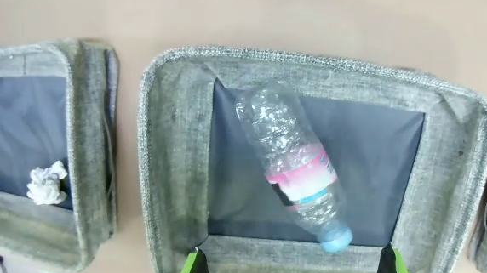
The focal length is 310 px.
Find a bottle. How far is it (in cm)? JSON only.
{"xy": [300, 172], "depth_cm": 25.1}
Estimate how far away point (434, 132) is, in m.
0.280
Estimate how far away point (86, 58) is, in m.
0.215
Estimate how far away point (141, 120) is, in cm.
20.4
